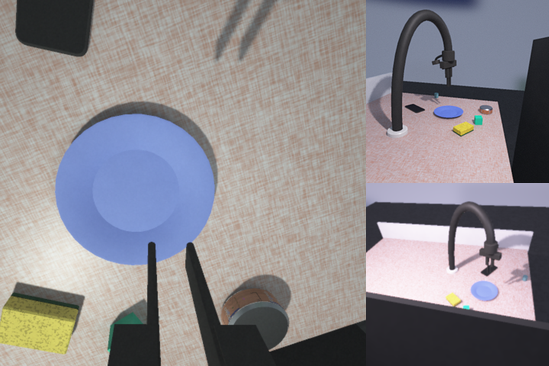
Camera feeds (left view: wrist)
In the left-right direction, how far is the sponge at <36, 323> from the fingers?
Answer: Left by 6.1 in.
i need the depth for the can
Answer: About 13.0 in.
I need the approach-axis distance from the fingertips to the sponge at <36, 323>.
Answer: About 5.3 in.
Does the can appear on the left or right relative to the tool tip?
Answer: Right.
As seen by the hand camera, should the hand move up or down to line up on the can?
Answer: Down.
